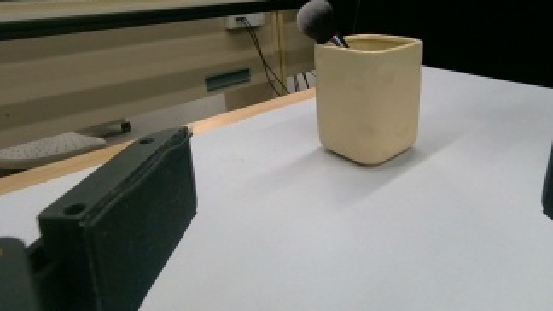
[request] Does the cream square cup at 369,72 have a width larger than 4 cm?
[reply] yes
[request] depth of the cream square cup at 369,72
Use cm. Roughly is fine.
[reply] 31 cm or so.
